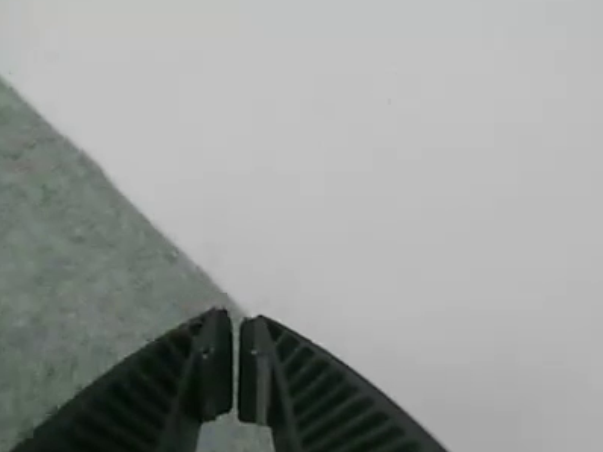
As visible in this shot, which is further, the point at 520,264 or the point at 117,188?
the point at 117,188

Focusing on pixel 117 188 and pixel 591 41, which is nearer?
pixel 591 41

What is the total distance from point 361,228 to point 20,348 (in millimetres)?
193

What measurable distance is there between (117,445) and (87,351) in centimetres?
29.2

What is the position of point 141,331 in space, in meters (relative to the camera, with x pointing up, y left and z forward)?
(-0.060, 0.092, 0.393)

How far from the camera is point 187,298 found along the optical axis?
428 millimetres

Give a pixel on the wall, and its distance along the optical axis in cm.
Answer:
[471,59], 34.0 cm

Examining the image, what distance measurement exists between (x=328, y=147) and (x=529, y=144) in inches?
4.32

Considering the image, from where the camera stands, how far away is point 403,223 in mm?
383

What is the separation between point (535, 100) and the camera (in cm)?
33.3

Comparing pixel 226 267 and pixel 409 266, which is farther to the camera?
pixel 226 267

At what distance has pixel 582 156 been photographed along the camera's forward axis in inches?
13.06

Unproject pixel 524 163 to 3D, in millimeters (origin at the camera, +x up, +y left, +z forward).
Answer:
(32, -112, 344)

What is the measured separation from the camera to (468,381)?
39.5 cm

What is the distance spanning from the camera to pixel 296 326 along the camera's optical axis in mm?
436

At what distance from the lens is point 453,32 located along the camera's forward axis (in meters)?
0.34

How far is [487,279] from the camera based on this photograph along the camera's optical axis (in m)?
0.37

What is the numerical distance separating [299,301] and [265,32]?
164 mm
